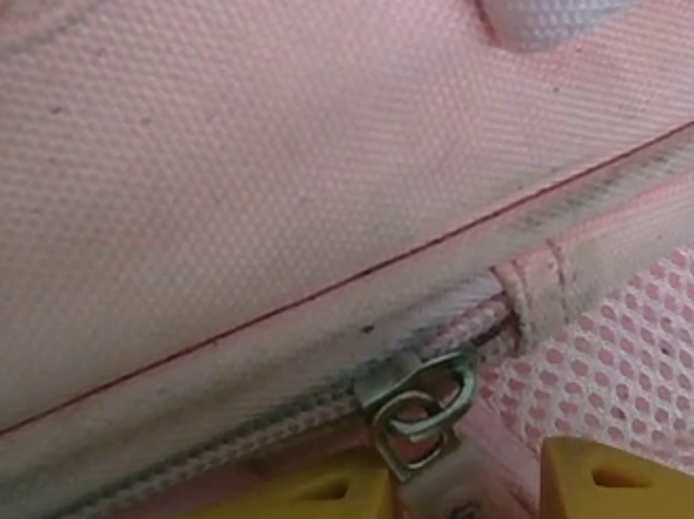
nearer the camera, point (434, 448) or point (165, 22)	Point (165, 22).
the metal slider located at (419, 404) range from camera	8.2cm.
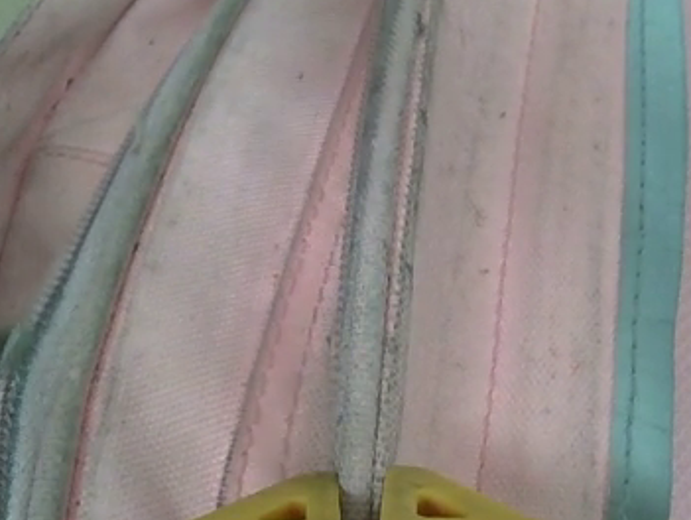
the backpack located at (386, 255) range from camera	11.2cm.
